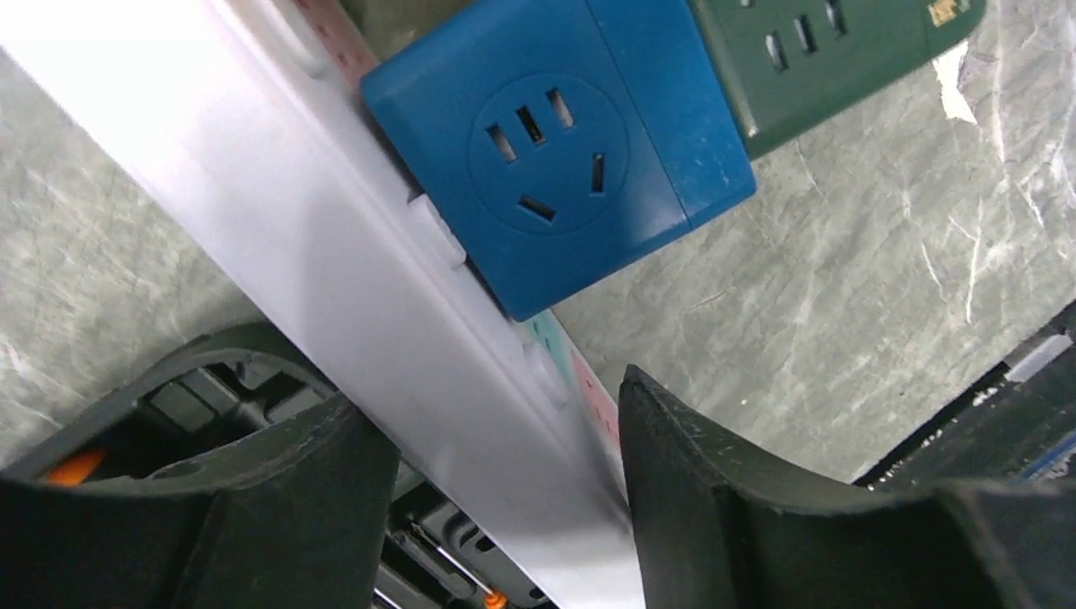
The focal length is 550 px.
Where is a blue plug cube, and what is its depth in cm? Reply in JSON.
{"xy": [551, 107], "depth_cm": 10.0}
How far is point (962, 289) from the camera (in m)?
0.214
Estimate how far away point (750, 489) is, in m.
0.068
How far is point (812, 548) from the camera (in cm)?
4.3
